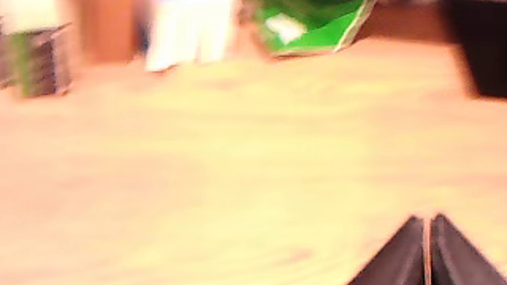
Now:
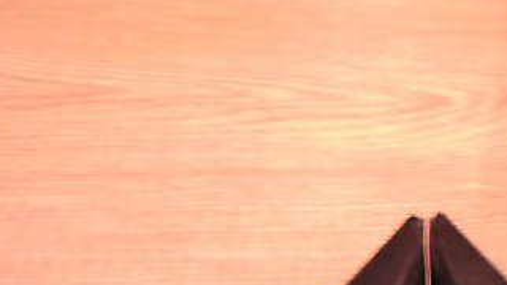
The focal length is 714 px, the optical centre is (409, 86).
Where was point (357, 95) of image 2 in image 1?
[227, 253]
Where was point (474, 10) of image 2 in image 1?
[337, 156]
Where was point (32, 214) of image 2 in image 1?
out of view
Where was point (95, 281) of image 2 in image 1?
out of view
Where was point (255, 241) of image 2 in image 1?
out of view
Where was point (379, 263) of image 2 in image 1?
on the gripper
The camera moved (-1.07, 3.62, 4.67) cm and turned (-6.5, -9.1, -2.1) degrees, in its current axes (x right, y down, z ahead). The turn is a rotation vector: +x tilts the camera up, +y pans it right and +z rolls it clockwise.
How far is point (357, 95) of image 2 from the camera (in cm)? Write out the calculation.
Same point in image 1: (227, 253)
Lens distortion: small
Corrected for the turn = (227, 253) rotated by (6.5, 9.1, 2.1) degrees = (342, 162)
Parallax in y = 162 - 95 = 67 px
Pixels from centre = 162 - 86 = 76 px
Depth = (focal length * move down - pixels from centre * move ahead) / parallax = (714 * 3.62 - 76 * 4.67) / 67 = (2584.68 - 354.92) / 67 = 2229.76 / 67 = 33.3 cm
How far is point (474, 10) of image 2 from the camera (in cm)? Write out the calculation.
Same point in image 1: (337, 156)
Lens distortion: small
Corrected for the turn = (337, 156) rotated by (6.5, 9.1, 2.1) degrees = (450, 74)
Parallax in y = 74 - 10 = 64 px
Pixels from centre = 74 - 86 = -12 px
Depth = (focal length * move down - pixels from centre * move ahead) / parallax = (714 * 3.62 - (-12) * 4.67) / 64 = (2584.68 - (-56.04)) / 64 = 2640.72 / 64 = 41.3 cm
